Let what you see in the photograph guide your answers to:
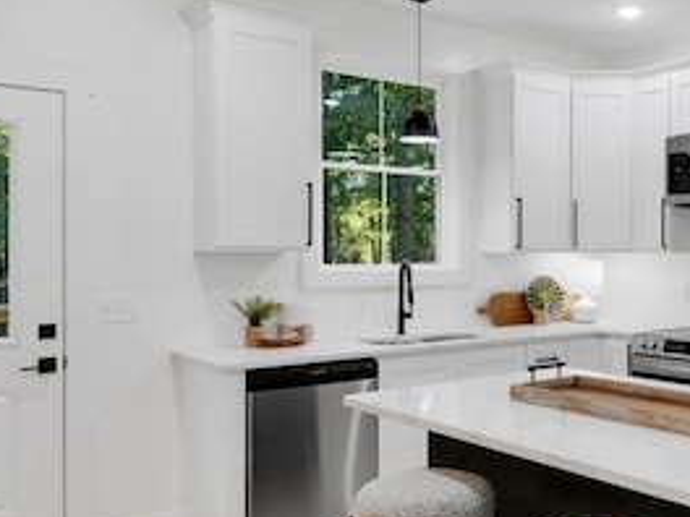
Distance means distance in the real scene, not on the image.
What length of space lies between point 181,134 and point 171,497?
1.73 metres

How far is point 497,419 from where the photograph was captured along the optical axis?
230cm

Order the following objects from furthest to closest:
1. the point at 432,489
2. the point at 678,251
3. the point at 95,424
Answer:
the point at 678,251, the point at 95,424, the point at 432,489

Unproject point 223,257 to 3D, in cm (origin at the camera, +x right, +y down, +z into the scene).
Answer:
(-57, 1, 459)

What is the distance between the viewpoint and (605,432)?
2.09 metres

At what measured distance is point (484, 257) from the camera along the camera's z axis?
541 centimetres

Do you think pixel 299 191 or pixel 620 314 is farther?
pixel 620 314

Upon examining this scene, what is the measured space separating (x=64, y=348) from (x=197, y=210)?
0.87 metres

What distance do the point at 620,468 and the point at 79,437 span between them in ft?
10.0

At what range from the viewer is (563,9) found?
16.5ft

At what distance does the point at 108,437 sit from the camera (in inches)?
170

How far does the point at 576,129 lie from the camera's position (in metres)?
5.29

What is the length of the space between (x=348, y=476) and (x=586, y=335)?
171 centimetres

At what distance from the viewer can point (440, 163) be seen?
5.36 metres

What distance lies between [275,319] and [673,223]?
93.4 inches

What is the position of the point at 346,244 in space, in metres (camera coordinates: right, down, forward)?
(0.02, -0.07, 5.03)

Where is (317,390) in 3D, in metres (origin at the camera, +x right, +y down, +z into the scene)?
(-0.12, 0.61, 4.16)

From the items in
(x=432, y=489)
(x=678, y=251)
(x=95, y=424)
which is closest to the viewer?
(x=432, y=489)

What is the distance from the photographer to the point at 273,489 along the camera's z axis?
13.3 ft

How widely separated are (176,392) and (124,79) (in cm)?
145

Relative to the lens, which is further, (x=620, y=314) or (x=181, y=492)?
(x=620, y=314)

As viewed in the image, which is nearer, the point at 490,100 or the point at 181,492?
the point at 181,492

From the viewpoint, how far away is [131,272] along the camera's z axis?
14.4 feet
